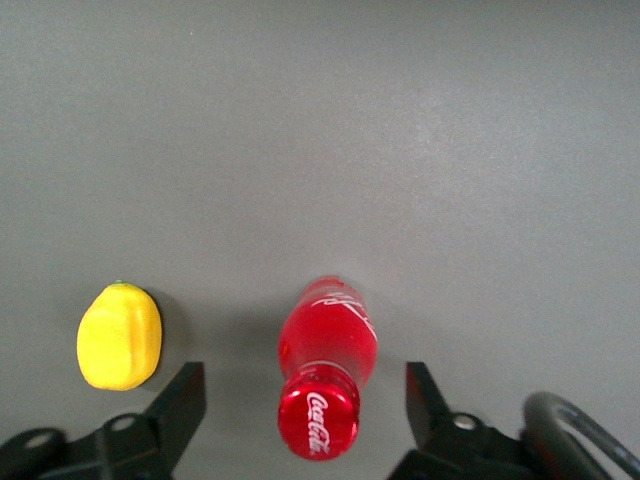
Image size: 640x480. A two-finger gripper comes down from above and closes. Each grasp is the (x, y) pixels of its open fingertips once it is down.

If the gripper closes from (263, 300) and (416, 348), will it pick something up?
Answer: No

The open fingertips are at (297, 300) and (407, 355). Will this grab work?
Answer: No

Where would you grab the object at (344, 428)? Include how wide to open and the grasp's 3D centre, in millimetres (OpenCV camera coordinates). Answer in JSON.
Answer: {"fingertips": [[248, 353], [400, 399]], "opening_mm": 61, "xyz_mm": [0, 53, 148]}

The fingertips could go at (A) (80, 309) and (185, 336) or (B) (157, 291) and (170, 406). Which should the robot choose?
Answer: A

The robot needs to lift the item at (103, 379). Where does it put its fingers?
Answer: [[126, 274], [138, 390]]

